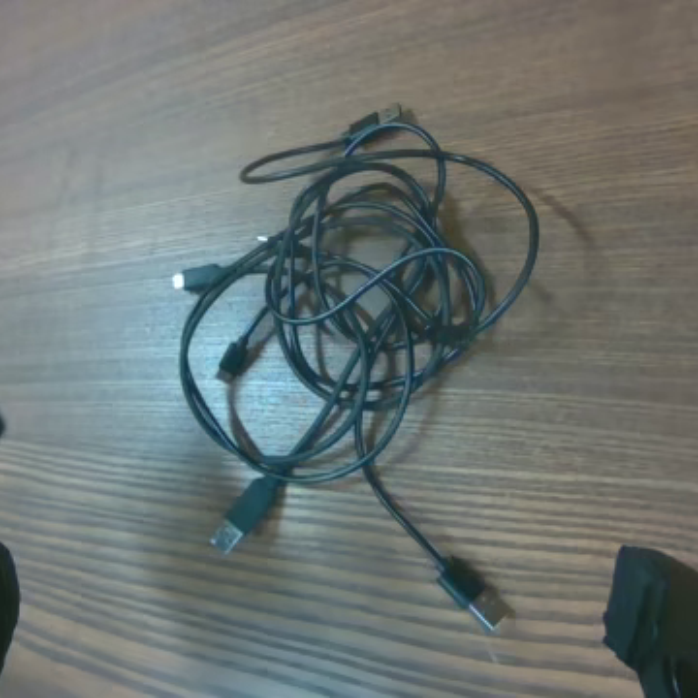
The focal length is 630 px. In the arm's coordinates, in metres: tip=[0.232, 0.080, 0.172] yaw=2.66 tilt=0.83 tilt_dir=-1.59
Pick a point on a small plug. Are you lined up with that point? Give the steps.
Small plug: at (460, 580)
Where the gripper would land if it went straight down: (526, 555)
Offset right in the picture ~ -0.026 m
Offset up in the picture ~ -0.010 m
Picture right, in the arm's axes = (cos(yaw), sin(yaw)) = (cos(2.66), sin(2.66)) = (-0.886, 0.463)
Picture up, in the arm's axes = (-sin(yaw), cos(yaw)) = (-0.463, -0.886)
Move = offset right * picture right + offset up * picture up = -0.026 * (-0.886, 0.463) + (-0.010) * (-0.463, -0.886) = (0.028, -0.003) m
New position = tip + move = (0.232, 0.080) + (0.028, -0.003) = (0.260, 0.077) m
Distance to move = sqrt(0.028**2 + (-0.003)**2) = 0.028 m
Lined up (within 0.02 m)? 0.028 >= 0.02, so no
